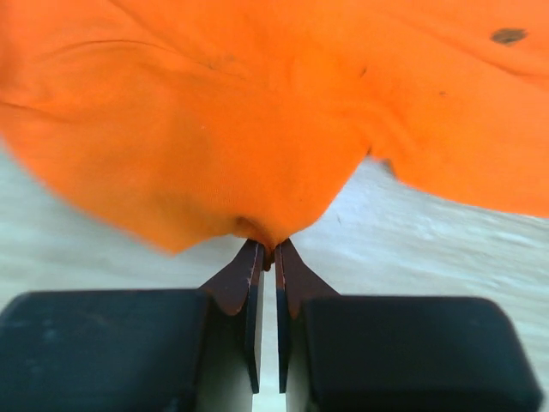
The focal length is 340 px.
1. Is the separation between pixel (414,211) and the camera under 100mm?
no
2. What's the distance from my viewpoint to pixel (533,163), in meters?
I'd estimate 0.205m.
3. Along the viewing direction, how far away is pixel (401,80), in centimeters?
I'd estimate 18.7cm.
